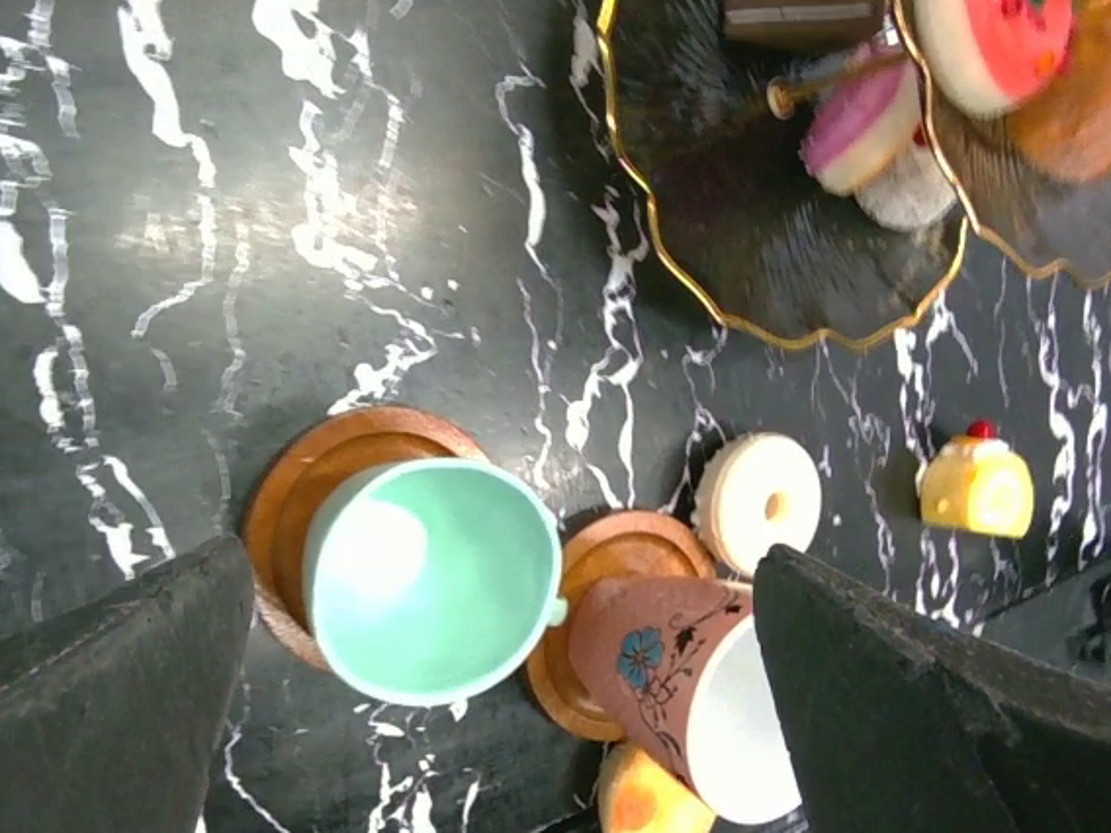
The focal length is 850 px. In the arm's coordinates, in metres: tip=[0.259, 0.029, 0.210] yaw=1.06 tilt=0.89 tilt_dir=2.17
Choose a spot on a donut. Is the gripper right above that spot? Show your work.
Donut: pixel (992, 18)
Going straight down, the gripper lands at: (258, 450)
Error right in the image: about 0.190 m
Error up in the image: about 0.138 m
Image right, in the arm's axes = (cos(yaw), sin(yaw)) = (cos(1.06), sin(1.06)) = (0.489, 0.872)
Image up, in the arm's axes = (-sin(yaw), cos(yaw)) = (-0.872, 0.489)
Move = error right * image right + error up * image up = 0.190 * (0.489, 0.872) + 0.138 * (-0.872, 0.489) = (-0.027, 0.233) m
Target = tip + move = (0.259, 0.029) + (-0.027, 0.233) = (0.232, 0.262) m
Length of the move = sqrt((-0.027)^2 + 0.233^2) = 0.235 m
Lined up (within 0.02 m)? 0.235 >= 0.02, so no
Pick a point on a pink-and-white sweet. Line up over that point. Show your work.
Pink-and-white sweet: pixel (865, 122)
Going straight down, the gripper lands at: (258, 450)
Error right in the image: about 0.249 m
Error up in the image: about 0.138 m
Image right, in the arm's axes = (cos(yaw), sin(yaw)) = (cos(1.06), sin(1.06)) = (0.489, 0.872)
Image up, in the arm's axes = (-sin(yaw), cos(yaw)) = (-0.872, 0.489)
Move = error right * image right + error up * image up = 0.249 * (0.489, 0.872) + 0.138 * (-0.872, 0.489) = (0.001, 0.285) m
Target = tip + move = (0.259, 0.029) + (0.001, 0.285) = (0.260, 0.314) m
Length of the move = sqrt(0.001^2 + 0.285^2) = 0.285 m
Lined up already (within 0.02 m)? 0.285 >= 0.02, so no
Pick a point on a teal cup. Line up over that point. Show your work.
Teal cup: pixel (433, 550)
Going straight down, the gripper lands at: (258, 450)
Error right in the image: about 0.065 m
Error up in the image: about -0.042 m
Image right, in the arm's axes = (cos(yaw), sin(yaw)) = (cos(1.06), sin(1.06)) = (0.489, 0.872)
Image up, in the arm's axes = (-sin(yaw), cos(yaw)) = (-0.872, 0.489)
Move = error right * image right + error up * image up = 0.065 * (0.489, 0.872) + (-0.042) * (-0.872, 0.489) = (0.068, 0.036) m
Target = tip + move = (0.259, 0.029) + (0.068, 0.036) = (0.327, 0.065) m
Length of the move = sqrt(0.068^2 + 0.036^2) = 0.077 m
Lined up already (within 0.02 m)? 0.077 >= 0.02, so no
